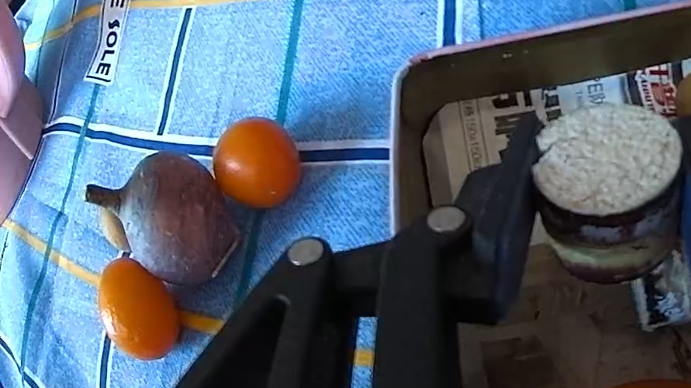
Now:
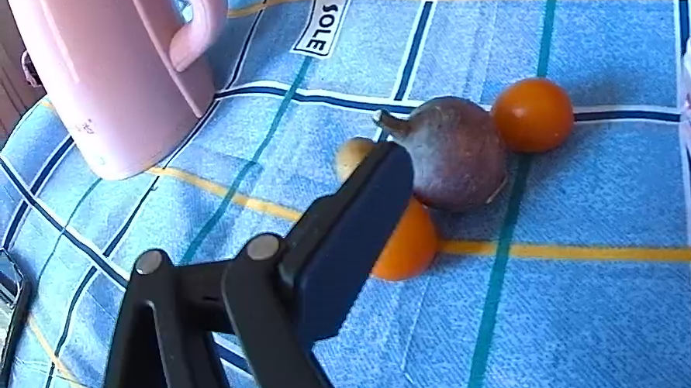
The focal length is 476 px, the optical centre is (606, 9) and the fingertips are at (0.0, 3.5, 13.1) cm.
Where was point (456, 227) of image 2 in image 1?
[197, 298]
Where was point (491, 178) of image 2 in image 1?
[203, 255]
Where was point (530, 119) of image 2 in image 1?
[245, 173]
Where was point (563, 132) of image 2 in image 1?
[284, 186]
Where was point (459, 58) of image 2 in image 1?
[211, 79]
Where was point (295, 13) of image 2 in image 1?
[90, 32]
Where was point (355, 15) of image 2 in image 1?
[130, 31]
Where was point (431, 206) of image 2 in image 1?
[162, 280]
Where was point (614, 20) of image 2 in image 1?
[366, 19]
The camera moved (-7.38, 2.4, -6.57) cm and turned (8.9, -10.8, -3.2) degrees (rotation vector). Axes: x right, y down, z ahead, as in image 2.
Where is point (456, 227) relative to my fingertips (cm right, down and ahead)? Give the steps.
Same point in image 1: (197, 298)
Lens distortion: too large to triangulate
Depth ≈ 17.4 cm
Right of the camera ≈ -6.2 cm
Down from the camera ≈ 9.0 cm
Offset = (right, down, depth) - fingertips = (-6.2, 9.0, 17.4) - (0.0, 3.5, 13.1) = (-6.2, 5.5, 4.3) cm
Would the fingertips close on that exact spot? no
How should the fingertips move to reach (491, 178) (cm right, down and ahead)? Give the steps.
Same point in image 1: (203, 255)
Lens distortion: too large to triangulate
Depth ≈ 17.3 cm
Right of the camera ≈ -4.5 cm
Down from the camera ≈ 6.6 cm
Offset = (right, down, depth) - fingertips = (-4.5, 6.6, 17.3) - (0.0, 3.5, 13.1) = (-4.5, 3.1, 4.2) cm
Would the fingertips close on that exact spot? no
